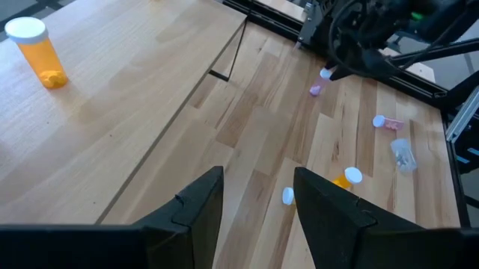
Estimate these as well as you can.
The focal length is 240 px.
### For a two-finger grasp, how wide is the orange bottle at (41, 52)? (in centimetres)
It's about 2.7 centimetres across.

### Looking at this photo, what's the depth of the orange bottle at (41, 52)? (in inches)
8.1 inches or so.

